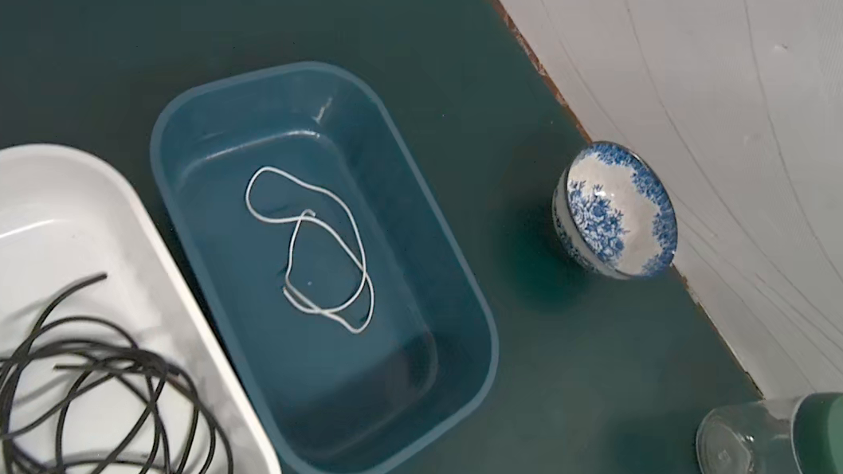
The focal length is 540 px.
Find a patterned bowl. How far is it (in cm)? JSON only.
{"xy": [616, 221], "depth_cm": 49.9}
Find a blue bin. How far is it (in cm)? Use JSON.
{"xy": [355, 401], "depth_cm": 37.2}
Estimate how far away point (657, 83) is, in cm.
53.1
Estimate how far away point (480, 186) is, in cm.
47.7
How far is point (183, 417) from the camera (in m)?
0.33
